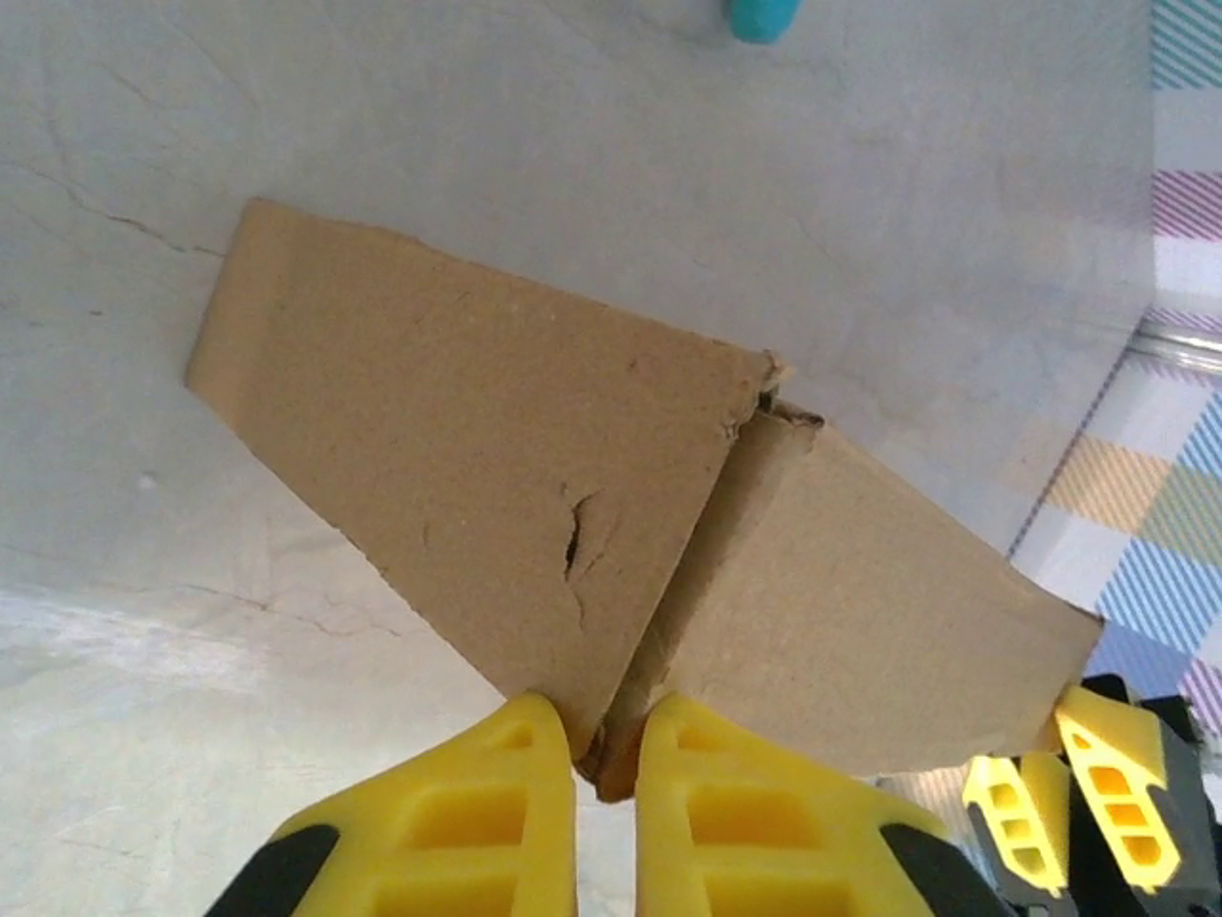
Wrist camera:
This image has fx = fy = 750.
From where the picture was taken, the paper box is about 3.8in away.
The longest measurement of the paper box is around 8.4in.
